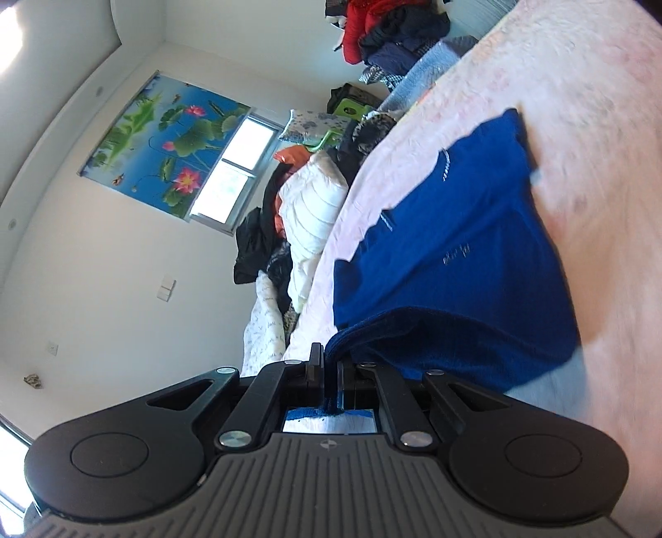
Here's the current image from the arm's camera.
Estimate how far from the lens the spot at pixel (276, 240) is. 47.0 inches.
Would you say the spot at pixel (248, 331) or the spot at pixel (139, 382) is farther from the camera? The spot at pixel (139, 382).
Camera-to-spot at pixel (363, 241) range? 24.2 inches.
